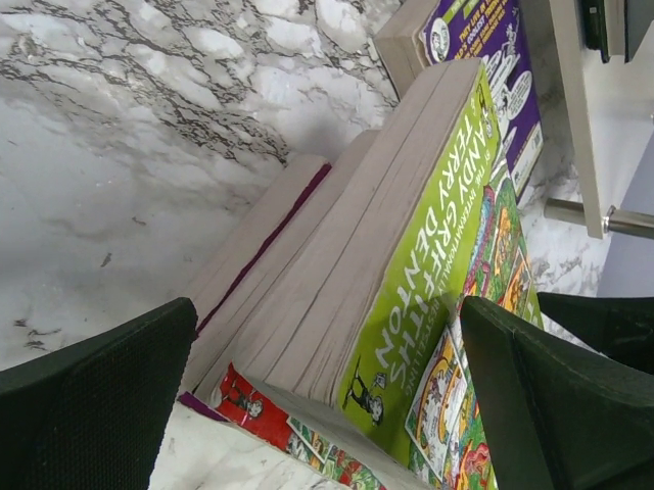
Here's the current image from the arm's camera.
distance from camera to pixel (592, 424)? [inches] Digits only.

2.8

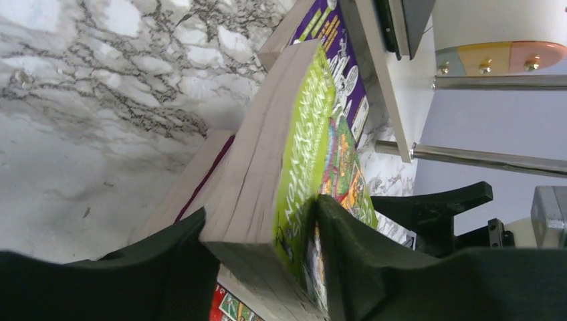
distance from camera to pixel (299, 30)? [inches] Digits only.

10.3

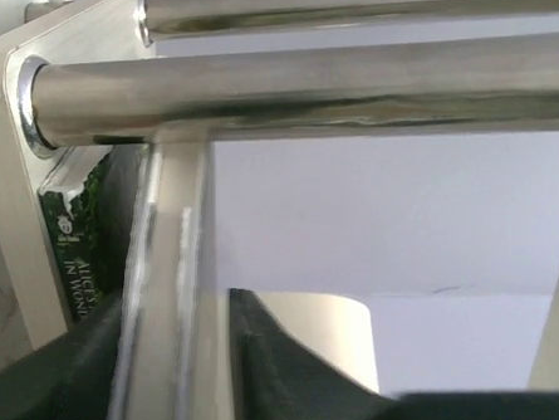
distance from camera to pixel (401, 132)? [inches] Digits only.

6.2

